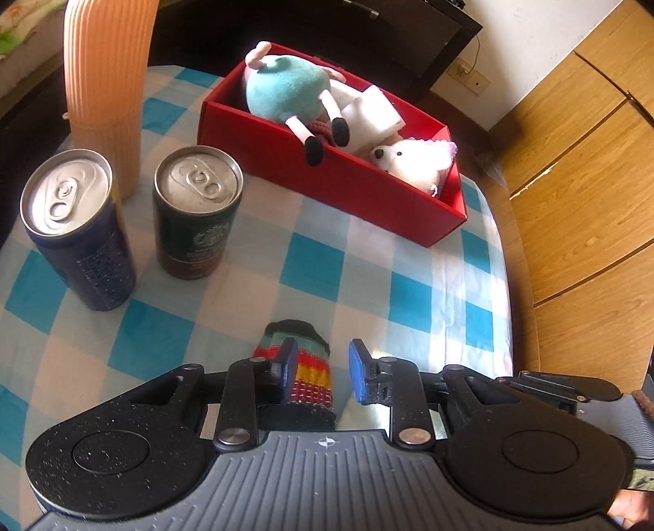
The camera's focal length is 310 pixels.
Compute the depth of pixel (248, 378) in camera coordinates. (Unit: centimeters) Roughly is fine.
9 cm.
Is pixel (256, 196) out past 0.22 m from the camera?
Yes.
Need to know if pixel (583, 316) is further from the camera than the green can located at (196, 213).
Yes.
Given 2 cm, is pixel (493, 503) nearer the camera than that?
No.
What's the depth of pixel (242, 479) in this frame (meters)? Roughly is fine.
0.05 m.
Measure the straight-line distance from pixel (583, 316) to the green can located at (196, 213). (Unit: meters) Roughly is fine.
0.77 m.
